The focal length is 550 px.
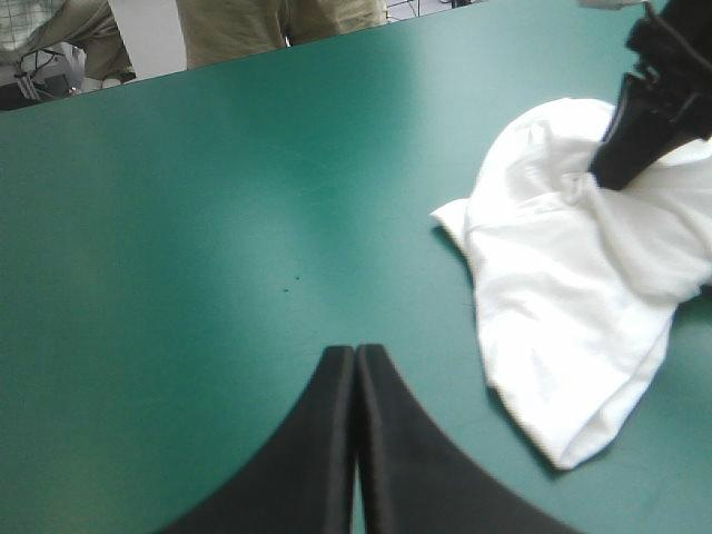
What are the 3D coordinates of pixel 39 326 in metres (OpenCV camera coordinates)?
(-0.214, 0.060, 0.381)

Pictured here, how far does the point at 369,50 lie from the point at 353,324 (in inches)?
17.34

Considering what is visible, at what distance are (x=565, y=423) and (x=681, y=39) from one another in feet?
0.716

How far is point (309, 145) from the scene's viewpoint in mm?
525

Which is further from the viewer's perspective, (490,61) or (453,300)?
(490,61)

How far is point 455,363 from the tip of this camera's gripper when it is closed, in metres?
0.211

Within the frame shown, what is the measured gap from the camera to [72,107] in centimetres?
65.2

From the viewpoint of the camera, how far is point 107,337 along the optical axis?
36.5 cm

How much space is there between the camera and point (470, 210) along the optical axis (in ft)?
1.363

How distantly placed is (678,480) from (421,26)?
614 mm

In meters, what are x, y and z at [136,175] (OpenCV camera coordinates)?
(-0.201, -0.060, 0.518)

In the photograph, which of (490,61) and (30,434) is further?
(490,61)

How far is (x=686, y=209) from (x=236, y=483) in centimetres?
36.8

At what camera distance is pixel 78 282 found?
411 millimetres

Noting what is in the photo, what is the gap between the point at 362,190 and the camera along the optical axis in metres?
0.459

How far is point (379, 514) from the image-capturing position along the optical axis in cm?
6.2

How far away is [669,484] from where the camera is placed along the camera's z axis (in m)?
0.256

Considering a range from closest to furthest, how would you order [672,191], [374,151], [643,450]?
[643,450] → [672,191] → [374,151]

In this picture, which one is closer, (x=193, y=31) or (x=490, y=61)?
(x=490, y=61)

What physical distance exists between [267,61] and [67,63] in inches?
84.57

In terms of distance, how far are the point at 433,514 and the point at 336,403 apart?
32 millimetres

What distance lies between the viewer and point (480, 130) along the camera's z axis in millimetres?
510

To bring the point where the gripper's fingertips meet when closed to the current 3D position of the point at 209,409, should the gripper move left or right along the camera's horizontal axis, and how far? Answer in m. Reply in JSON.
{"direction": "left", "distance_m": 0.082}

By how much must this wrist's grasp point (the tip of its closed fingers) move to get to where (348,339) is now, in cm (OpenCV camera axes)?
(-0.3, 3.1, 22.0)

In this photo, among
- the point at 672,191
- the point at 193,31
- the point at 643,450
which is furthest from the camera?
the point at 193,31

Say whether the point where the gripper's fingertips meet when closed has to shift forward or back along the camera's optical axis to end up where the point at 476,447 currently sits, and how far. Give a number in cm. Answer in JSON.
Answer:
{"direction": "forward", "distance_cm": 15.9}

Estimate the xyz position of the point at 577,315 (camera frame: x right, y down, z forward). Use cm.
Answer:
(13.6, 4.6, 33.3)
